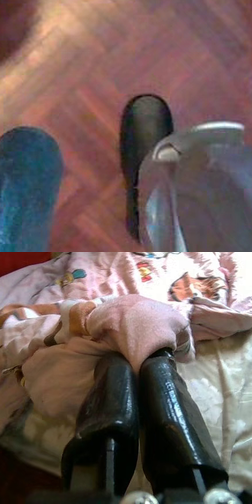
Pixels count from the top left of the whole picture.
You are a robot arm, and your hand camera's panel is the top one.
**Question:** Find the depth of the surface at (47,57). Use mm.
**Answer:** 634 millimetres

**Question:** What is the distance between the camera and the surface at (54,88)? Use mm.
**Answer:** 638 millimetres

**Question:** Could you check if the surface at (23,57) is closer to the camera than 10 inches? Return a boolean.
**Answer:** false

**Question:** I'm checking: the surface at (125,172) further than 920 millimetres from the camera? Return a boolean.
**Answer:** false

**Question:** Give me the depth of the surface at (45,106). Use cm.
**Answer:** 63.9 centimetres

